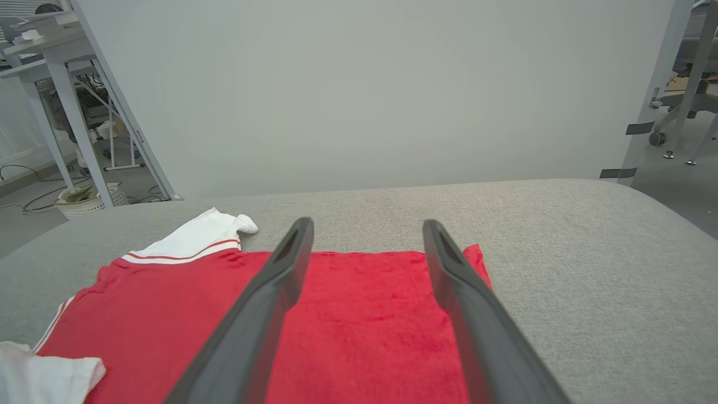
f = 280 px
How far away from the viewer does the point at <473, 18> sit?
[A] 158 inches
[B] 18 inches
[C] 38 inches
[D] 77 inches
Answer: B
How far away from the viewer does the point at <657, 71> sit?
[A] 24 inches
[B] 34 inches
[C] 17 inches
Answer: C
How far away from the viewer does the garment at <359, 325> sit?
[A] 9 inches
[B] 15 inches
Answer: A
How far away from the viewer does the point at <548, 284> sit?
[A] 4 inches
[B] 21 inches
[C] 10 inches
[D] 46 inches
Answer: C
